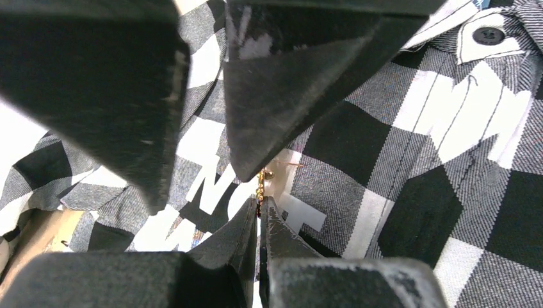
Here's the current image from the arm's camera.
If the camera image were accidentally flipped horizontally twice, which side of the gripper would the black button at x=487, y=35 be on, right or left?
Right
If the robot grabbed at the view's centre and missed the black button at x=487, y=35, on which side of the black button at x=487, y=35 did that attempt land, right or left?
Left
